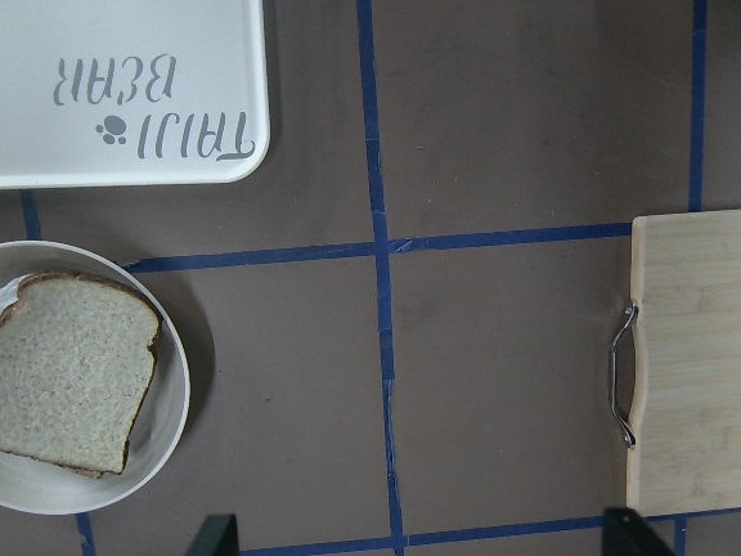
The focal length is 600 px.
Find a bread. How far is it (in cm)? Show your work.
Location: (67, 366)
Edges: (37, 459), (93, 275)
Span in pixels = √((93 - 37)² + (459 - 275)²) = 192 px
Real span ≈ 13.4 cm
Distance from the camera = focal length × real span / span in pixels = 600 × 13.4 / 192 = 41.9 cm
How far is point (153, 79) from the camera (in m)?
0.404
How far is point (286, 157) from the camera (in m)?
0.422
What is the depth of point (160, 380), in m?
0.446
